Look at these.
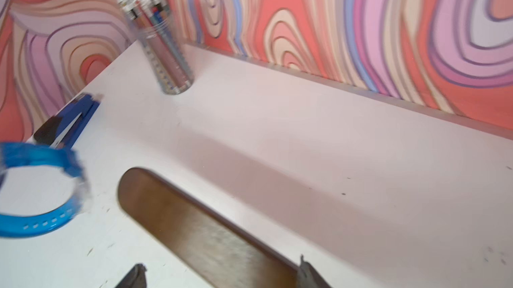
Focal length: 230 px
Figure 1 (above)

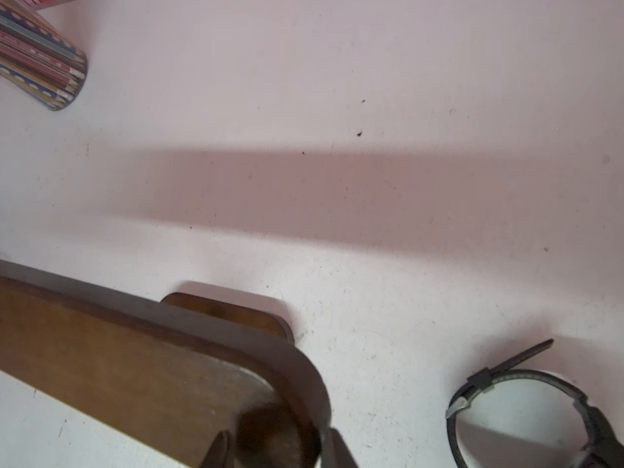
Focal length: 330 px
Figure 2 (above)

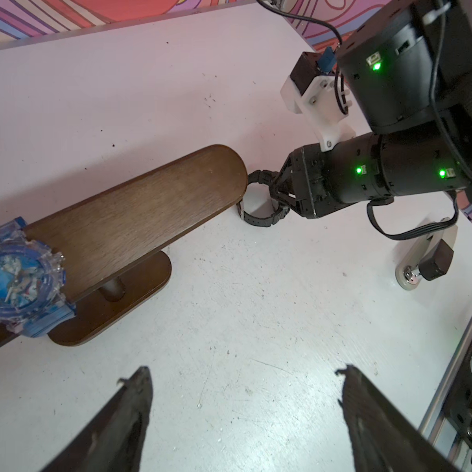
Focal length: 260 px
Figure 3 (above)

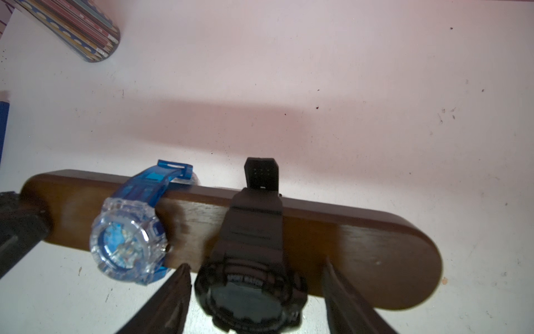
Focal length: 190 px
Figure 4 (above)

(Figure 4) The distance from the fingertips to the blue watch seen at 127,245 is 6.7 cm.
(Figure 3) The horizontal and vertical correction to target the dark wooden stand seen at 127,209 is 7.2 cm left and 2.6 cm up.
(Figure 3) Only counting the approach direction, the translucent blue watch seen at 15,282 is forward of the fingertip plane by 3.9 cm.
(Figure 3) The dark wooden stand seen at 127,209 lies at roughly 16.3 cm from the camera.
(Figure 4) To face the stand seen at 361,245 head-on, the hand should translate 5.0 cm right and 1.5 cm up.
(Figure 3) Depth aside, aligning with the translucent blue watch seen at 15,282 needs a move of 10.9 cm left and 1.2 cm up.
